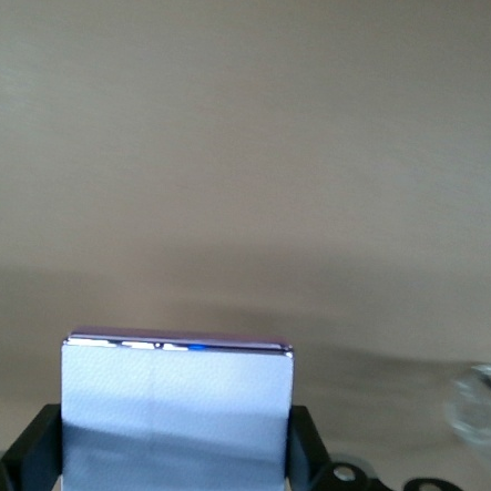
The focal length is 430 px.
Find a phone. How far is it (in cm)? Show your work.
Location: (176, 416)
Endpoints: (63, 428), (286, 432)
Span in pixels = √((286 - 63)² + (432 - 428)²) = 223 px
True span ≈ 7.1 cm
Depth = focal length × true span / span in pixels = 430 × 7.1 / 223 = 13.7 cm
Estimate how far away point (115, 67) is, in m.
0.257
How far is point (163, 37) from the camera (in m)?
0.255
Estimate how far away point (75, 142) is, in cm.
26.5
